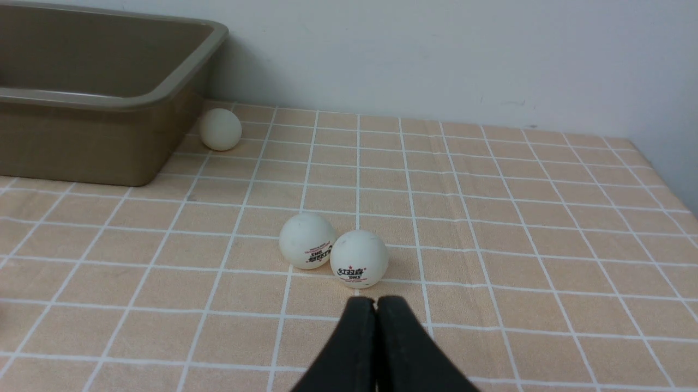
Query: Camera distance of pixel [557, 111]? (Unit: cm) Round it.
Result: Approx. 58 cm
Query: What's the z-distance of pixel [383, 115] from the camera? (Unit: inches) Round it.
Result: Approx. 23 in
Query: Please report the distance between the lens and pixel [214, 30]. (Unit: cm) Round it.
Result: Approx. 51 cm
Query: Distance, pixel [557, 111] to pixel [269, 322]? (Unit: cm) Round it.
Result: Approx. 43 cm
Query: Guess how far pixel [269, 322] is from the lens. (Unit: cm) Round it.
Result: Approx. 31 cm
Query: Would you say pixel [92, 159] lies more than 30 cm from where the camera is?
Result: Yes
